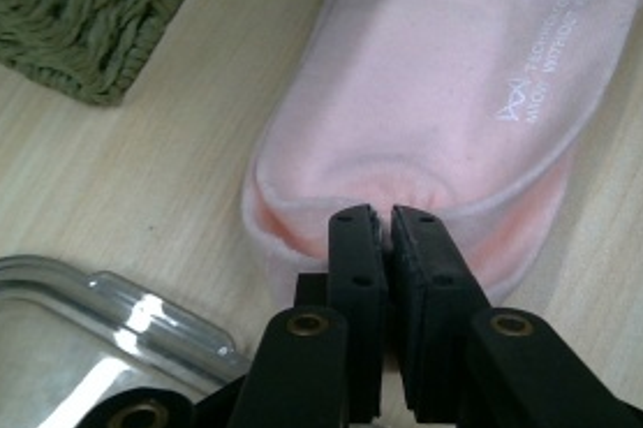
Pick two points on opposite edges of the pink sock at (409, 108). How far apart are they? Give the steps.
Real size ~ 6.9 cm
Opposite edges: (304, 62), (566, 178)
Size in the image = sqrt((566 - 304)**2 + (178 - 62)**2) = 287 px
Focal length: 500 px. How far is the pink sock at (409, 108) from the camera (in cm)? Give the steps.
Distance from the camera = focal length * real size / size in the image = 500 * 6.9 / 287 = 12.0 cm
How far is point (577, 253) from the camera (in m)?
0.130
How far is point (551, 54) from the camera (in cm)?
11.9
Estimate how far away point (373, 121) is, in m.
0.116
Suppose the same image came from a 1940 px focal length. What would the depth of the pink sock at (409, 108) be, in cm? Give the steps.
Distance from the camera = focal length * real size / size in the image = 1940 * 6.9 / 287 = 46.6 cm
